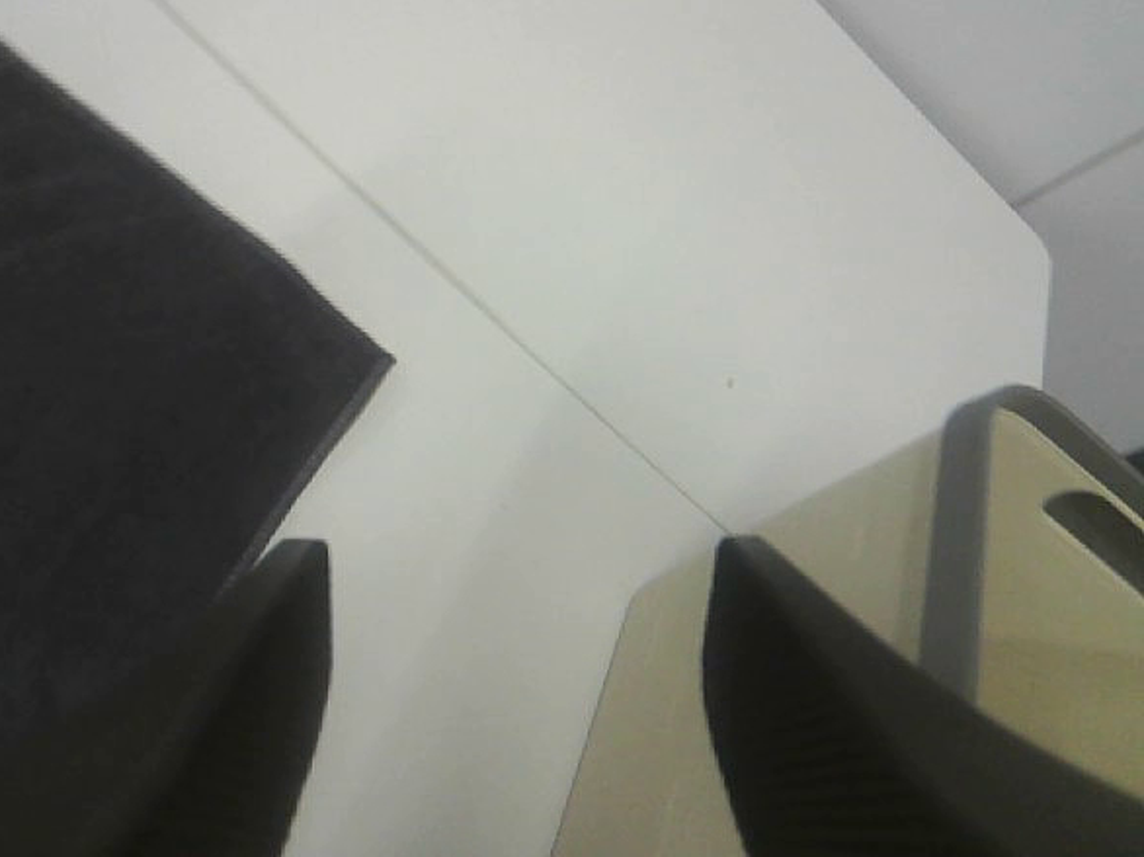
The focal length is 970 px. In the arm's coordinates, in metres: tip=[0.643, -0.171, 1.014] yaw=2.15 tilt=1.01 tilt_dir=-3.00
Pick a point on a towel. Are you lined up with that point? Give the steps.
Towel: at (90, 408)
Spot straight below the gripper: (28, 795)
Error right in the picture ≈ -0.009 m (measured parallel to the ground, though from here the point appears right of the landing spot)
Error up in the picture ≈ 0.131 m
Picture right, in the arm's axes = (cos(yaw), sin(yaw)) = (cos(2.15), sin(2.15)) = (-0.547, 0.837)
Picture up, in the arm's axes = (-sin(yaw), cos(yaw)) = (-0.837, -0.547)
Move = error right · picture right + error up · picture up = -0.009 · (-0.547, 0.837) + 0.131 · (-0.837, -0.547) = (-0.105, -0.079) m
Target = tip + move = (0.643, -0.171) + (-0.105, -0.079) = (0.538, -0.250) m
Distance to move = √((-0.105)² + (-0.079)²) = 0.131 m
Lined up (within 0.02 m)? 0.131 ≥ 0.02, so no
